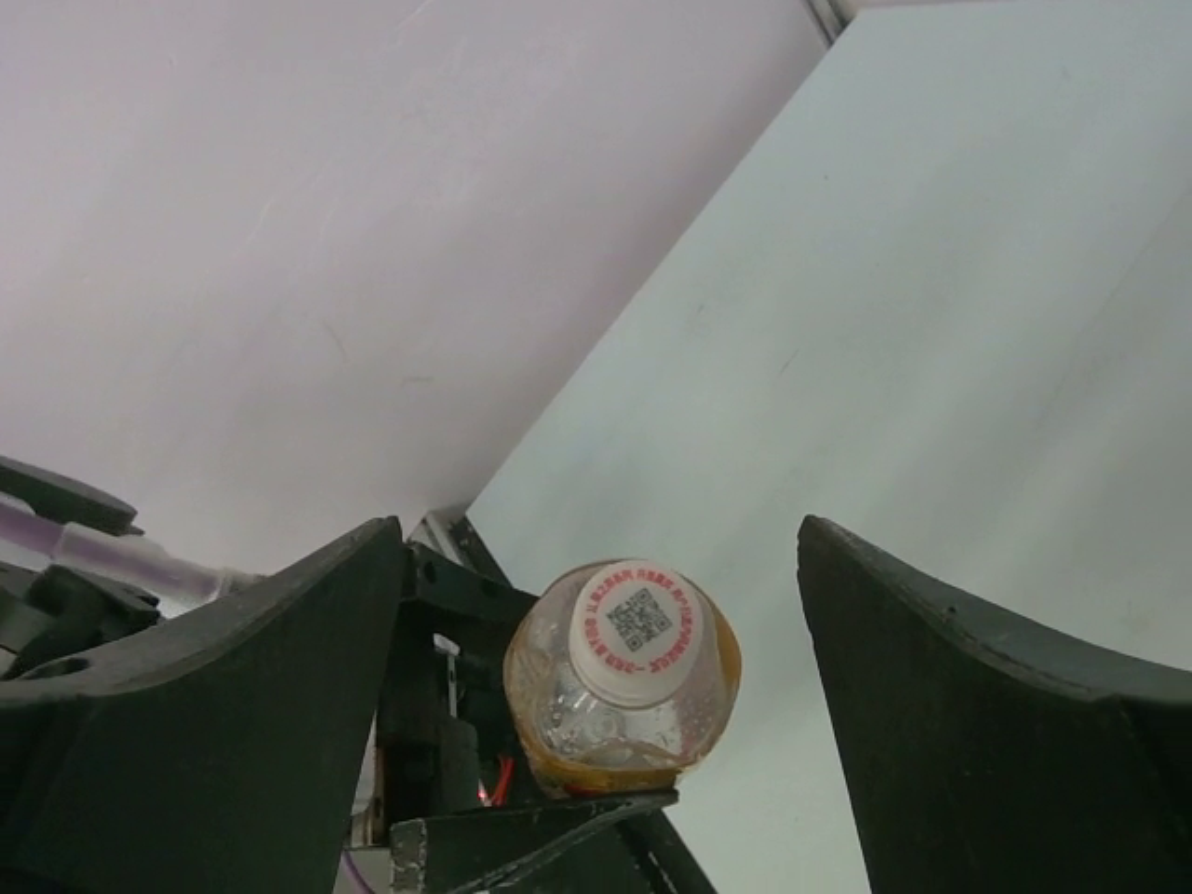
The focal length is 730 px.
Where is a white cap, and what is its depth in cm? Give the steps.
Location: (636, 637)
Endpoints: (608, 701), (661, 568)
Size in the image = sqrt((661 - 608)^2 + (701 - 568)^2) = 143 px
True size ≈ 3.2 cm
Distance from the camera = focal length * true size / size in the image = 730 * 3.2 / 143 = 16.3 cm
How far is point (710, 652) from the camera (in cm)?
18.7
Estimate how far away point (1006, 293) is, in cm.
51.1
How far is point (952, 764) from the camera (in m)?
0.08
